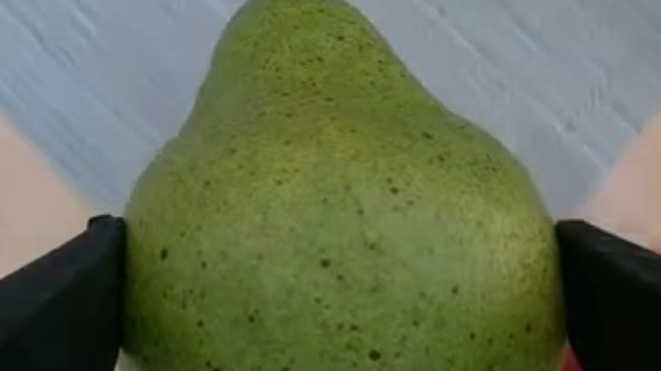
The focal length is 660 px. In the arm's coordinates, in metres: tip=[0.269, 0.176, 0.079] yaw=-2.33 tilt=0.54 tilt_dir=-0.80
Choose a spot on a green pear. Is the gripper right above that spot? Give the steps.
Green pear: at (343, 280)
Spot straight below the gripper: (351, 244)
Offset right in the image: about -0.004 m
Offset up in the image: about -0.006 m
Image right, in the arm's axes = (cos(yaw), sin(yaw)) = (cos(-2.33), sin(-2.33)) = (-0.688, -0.725)
Image up, in the arm's axes = (-sin(yaw), cos(yaw)) = (0.725, -0.688)
Move = offset right * image right + offset up * image up = -0.004 * (-0.688, -0.725) + (-0.006) * (0.725, -0.688) = (-0.002, 0.007) m
New position = tip + move = (0.269, 0.176) + (-0.002, 0.007) = (0.267, 0.183) m
Length of the move = sqrt((-0.002)^2 + 0.007^2) = 0.007 m
Lined up (within 0.02 m)? 0.007 < 0.02, so yes
